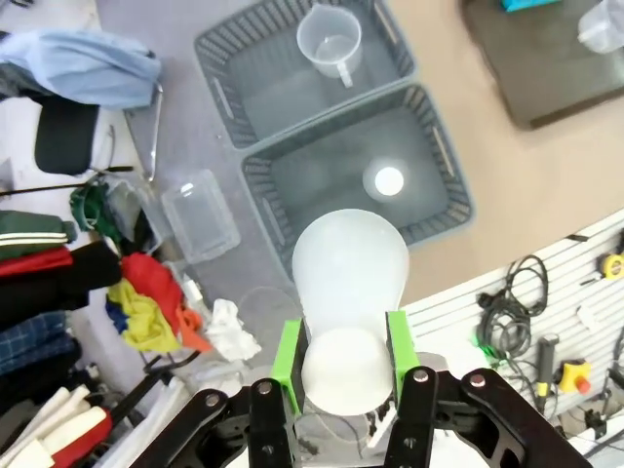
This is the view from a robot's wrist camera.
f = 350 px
Point (311, 248) lies at a distance from the conical flask at (349, 278) of about 0.04 metres.
Point (125, 207) lies at a distance from point (574, 371) of about 1.84 metres.
Point (185, 27) lies at a distance from point (155, 300) of about 1.36 metres.
Point (75, 19) lies at a distance from point (227, 253) of about 1.87 metres.
